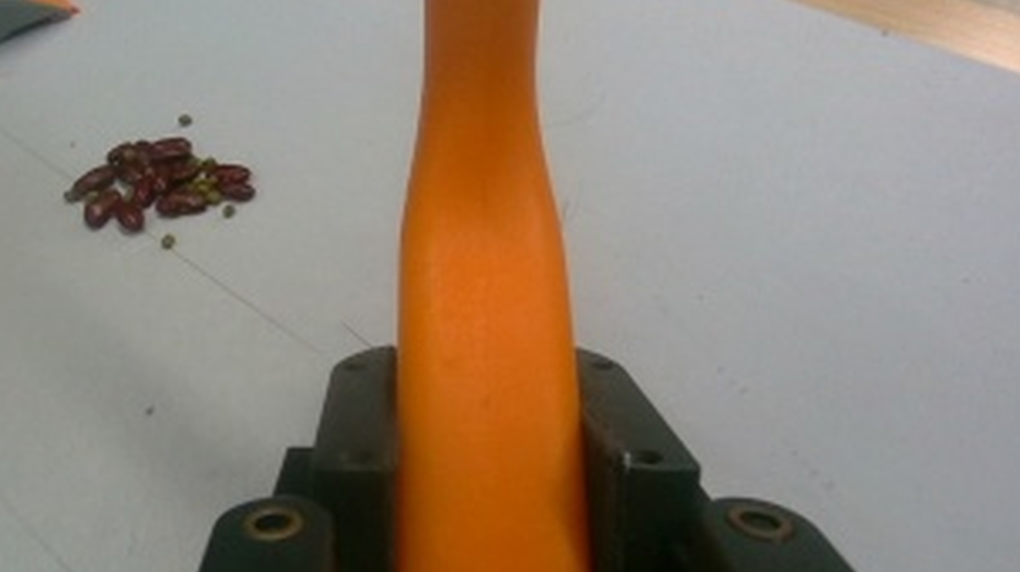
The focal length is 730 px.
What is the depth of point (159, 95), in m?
0.308
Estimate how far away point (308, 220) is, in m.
0.264
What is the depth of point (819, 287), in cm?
24.4
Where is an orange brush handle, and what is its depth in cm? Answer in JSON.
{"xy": [493, 550], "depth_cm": 8.0}
